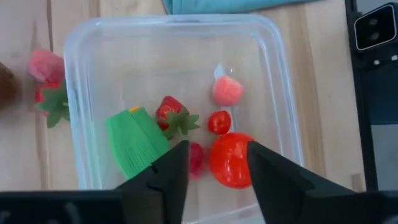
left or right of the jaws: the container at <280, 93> Right.
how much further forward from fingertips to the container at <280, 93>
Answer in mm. Approximately 150mm.
